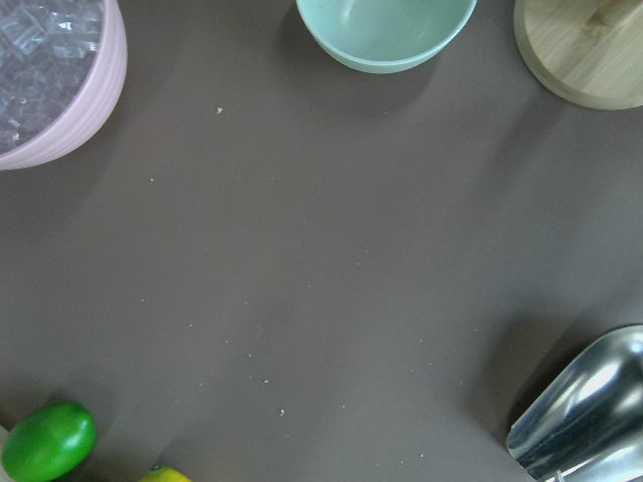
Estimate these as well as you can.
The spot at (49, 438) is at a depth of 0.339m.
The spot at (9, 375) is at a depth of 0.391m.
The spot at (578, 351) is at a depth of 0.359m.
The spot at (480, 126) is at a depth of 0.380m.
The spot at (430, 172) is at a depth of 0.379m.
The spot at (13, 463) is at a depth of 0.334m.
